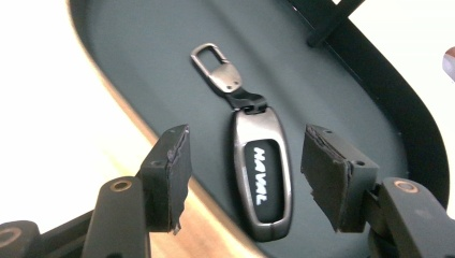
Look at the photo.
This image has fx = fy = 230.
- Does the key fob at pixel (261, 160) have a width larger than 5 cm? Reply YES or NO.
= NO
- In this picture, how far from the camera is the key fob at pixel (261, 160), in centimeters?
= 15.2
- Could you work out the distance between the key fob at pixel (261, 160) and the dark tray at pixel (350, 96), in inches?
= 3.8
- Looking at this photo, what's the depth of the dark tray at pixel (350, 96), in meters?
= 0.188
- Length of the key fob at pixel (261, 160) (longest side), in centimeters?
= 8.1
